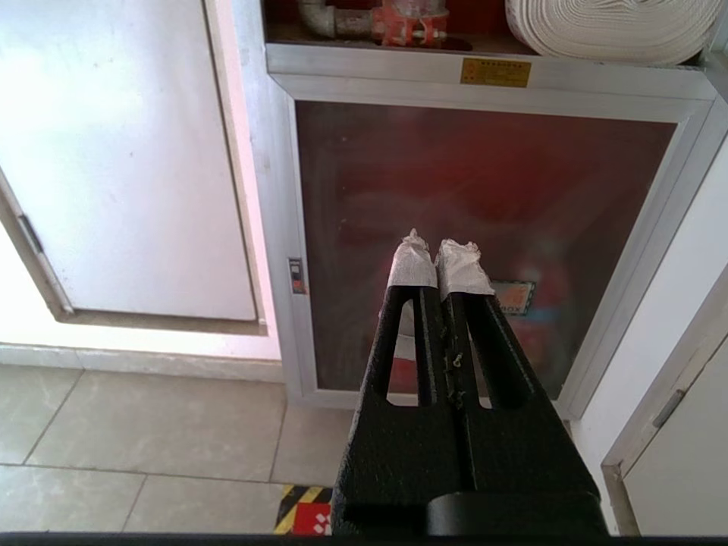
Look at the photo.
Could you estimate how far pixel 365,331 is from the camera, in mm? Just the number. 1018
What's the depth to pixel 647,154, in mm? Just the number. 712
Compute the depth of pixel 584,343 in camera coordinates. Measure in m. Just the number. 0.985
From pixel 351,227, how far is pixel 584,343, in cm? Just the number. 54.1
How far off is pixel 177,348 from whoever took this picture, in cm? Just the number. 140.4
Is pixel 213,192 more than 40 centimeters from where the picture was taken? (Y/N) Y
